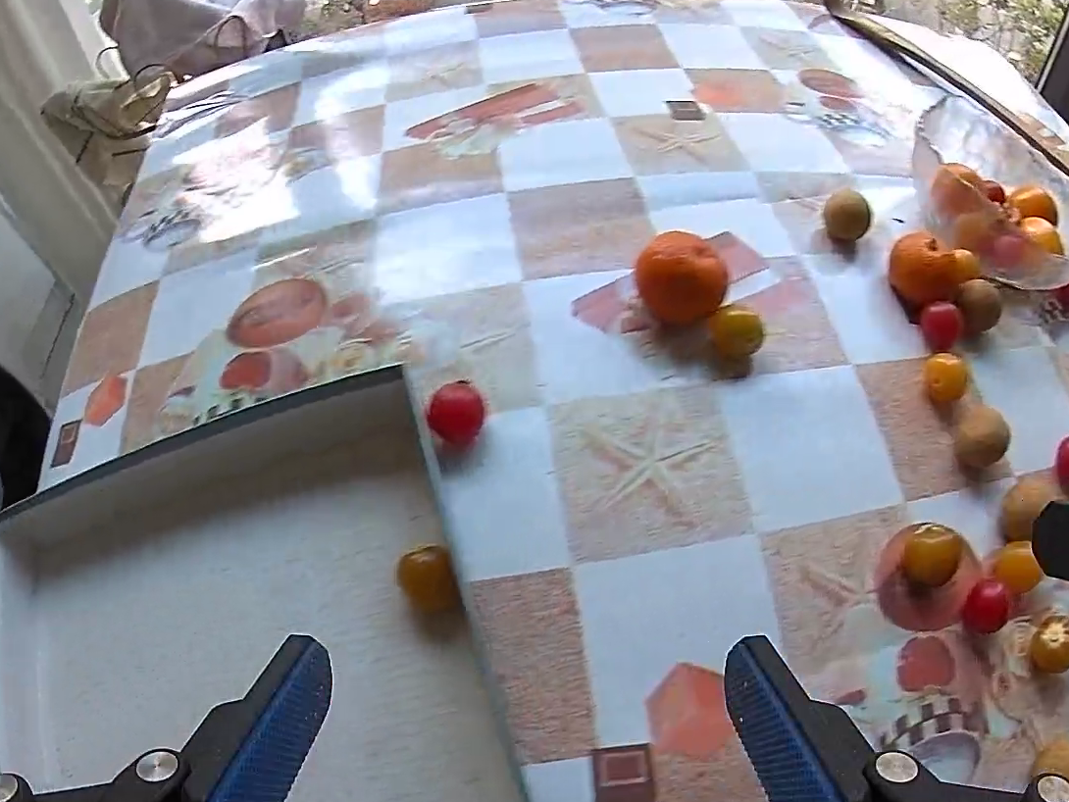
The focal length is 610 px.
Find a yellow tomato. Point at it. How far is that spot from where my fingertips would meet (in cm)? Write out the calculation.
Where the fingertips would meet: pixel (525, 638), depth: about 13.1 cm
Yellow tomato: pixel (426, 578), depth: about 18.7 cm
Ahead = object depth - fingertip depth = 18.7 - 13.1 = 5.6 cm
Right of the fingertips: about -3.1 cm
Down from the fingertips: about -0.4 cm
Total distance = sqrt(ahead^2 + right^2 + down^2) = sqrt(5.6^2 + (-3.1)^2 + (-0.4)^2) = 6.4 cm
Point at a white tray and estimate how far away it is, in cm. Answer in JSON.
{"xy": [149, 626], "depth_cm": 19.9}
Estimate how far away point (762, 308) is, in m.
0.240
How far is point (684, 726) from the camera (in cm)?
17.8
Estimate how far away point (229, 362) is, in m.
0.251
